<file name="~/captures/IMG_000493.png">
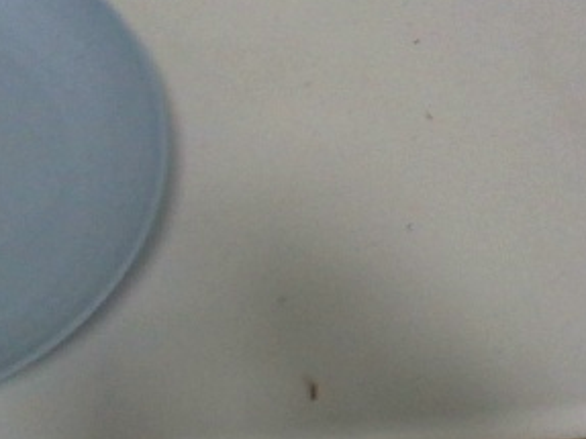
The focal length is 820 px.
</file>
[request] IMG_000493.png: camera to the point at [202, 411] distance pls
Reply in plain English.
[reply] The range from the camera to the point at [202, 411] is 276mm.
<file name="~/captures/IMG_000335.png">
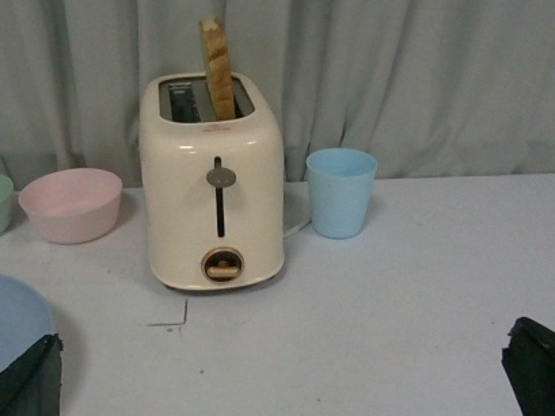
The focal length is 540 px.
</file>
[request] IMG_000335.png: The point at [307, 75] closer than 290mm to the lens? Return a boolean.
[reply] False
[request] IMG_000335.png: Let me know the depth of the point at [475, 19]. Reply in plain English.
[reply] From where the picture was taken, the point at [475, 19] is about 637mm away.
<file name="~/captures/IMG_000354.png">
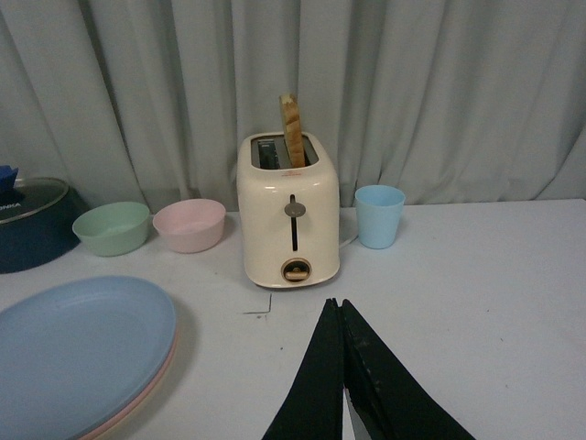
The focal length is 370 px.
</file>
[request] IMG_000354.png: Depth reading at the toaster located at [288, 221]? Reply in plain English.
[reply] The camera depth at the toaster located at [288, 221] is 435mm.
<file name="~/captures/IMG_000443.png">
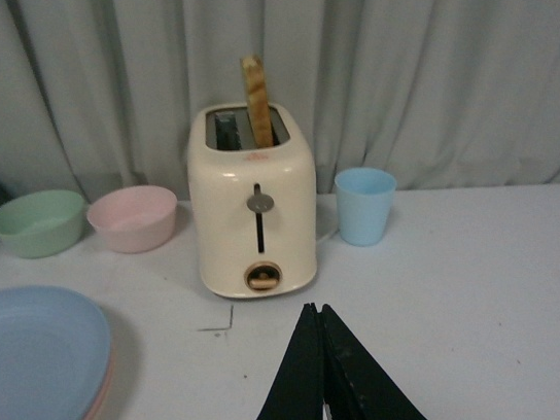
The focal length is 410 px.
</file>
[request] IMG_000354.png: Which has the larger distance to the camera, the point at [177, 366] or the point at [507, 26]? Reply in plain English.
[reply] Between the point at [177, 366] and the point at [507, 26], the object deeper in the scene is the point at [507, 26].
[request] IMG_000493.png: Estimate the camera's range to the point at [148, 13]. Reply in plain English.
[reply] The distance from the camera to the point at [148, 13] is 376mm.
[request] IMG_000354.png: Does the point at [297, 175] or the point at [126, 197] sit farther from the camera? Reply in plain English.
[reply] Of the pair the point at [297, 175] and the point at [126, 197], the one farther out is the point at [126, 197].
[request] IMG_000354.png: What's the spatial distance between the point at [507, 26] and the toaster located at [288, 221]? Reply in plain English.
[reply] The straight-line distance between the point at [507, 26] and the toaster located at [288, 221] is 433mm.
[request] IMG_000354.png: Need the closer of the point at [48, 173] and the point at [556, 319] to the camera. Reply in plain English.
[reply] For the point at [48, 173] versus the point at [556, 319], closer to the camera is the point at [556, 319].
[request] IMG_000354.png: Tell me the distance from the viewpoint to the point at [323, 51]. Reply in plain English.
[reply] The camera is separated from the point at [323, 51] by 521mm.
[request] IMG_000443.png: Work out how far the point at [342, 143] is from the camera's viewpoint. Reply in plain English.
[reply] The distance between the lens and the point at [342, 143] is 599mm.
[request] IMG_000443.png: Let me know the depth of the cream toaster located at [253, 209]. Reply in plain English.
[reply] In camera coordinates, the cream toaster located at [253, 209] has a depth of 358mm.
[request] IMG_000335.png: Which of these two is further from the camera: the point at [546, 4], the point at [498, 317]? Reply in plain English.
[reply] Comparing the point at [498, 317] and the point at [546, 4], the more distant object is the point at [546, 4].
